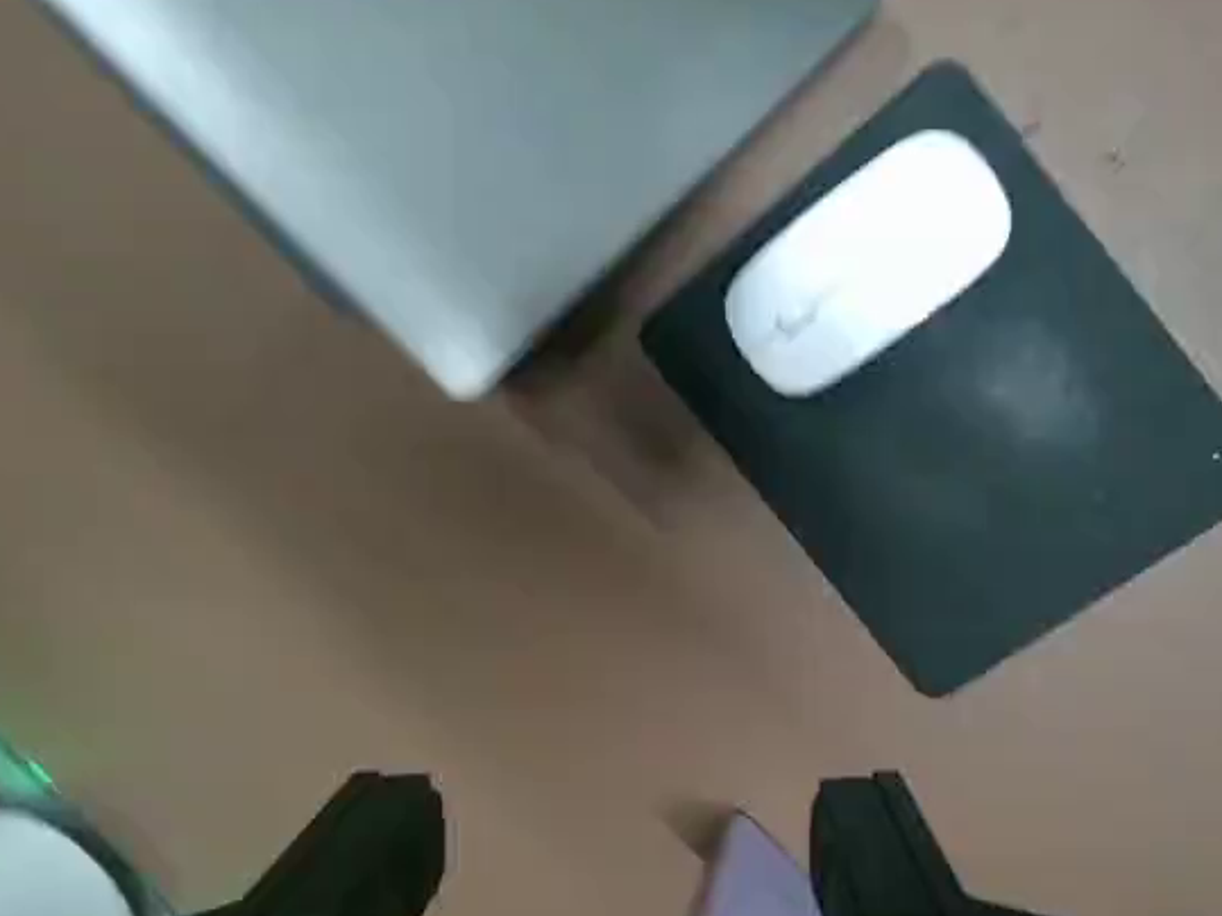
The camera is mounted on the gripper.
1. Find the real distance, not the image one, between the white mouse at 873,261 and the closed laptop at 452,125. Answer in cm.
The estimated distance from the closed laptop at 452,125 to the white mouse at 873,261 is 15.7 cm.
2. I'm curious how wide the white mouse at 873,261 is. Answer in cm.
The real width of the white mouse at 873,261 is roughly 5.8 cm.
3. Checking: how far is the closed laptop at 452,125 from my camera right now? Answer in cm.
In this image, the depth of the closed laptop at 452,125 is roughly 29.8 cm.
4. Give the true size of the white mouse at 873,261 along its longest axis. Answer in cm.
The real-world length of the white mouse at 873,261 comes to approximately 11.1 cm.
5. Checking: how far is the white mouse at 873,261 from my camera right now? Answer in cm.
The scene depth at the white mouse at 873,261 is 32.4 cm.
